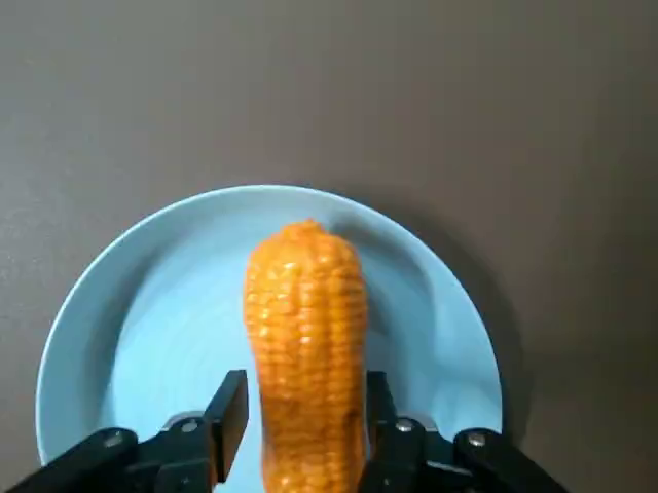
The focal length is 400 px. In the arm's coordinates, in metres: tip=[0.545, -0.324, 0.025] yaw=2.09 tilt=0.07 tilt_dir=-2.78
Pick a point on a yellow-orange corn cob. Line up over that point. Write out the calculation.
Yellow-orange corn cob: at (304, 287)
Where the gripper would land: (308, 387)
Gap right in the picture ~ 0.000 m
Gap up in the picture ~ 0.044 m
Picture right, in the arm's axes = (cos(yaw), sin(yaw)) = (cos(2.09), sin(2.09)) = (-0.496, 0.868)
Picture up, in the arm's axes = (-sin(yaw), cos(yaw)) = (-0.868, -0.496)
Move = gap right * picture right + gap up * picture up = 0.000 * (-0.496, 0.868) + 0.044 * (-0.868, -0.496) = (-0.038, -0.022) m
Goal = tip + move = (0.545, -0.324) + (-0.038, -0.022) = (0.507, -0.346) m
Length of the move = sqrt((-0.038)**2 + (-0.022)**2) = 0.044 m
Lined up already (within 0.02 m)? 0.044 >= 0.02, so no
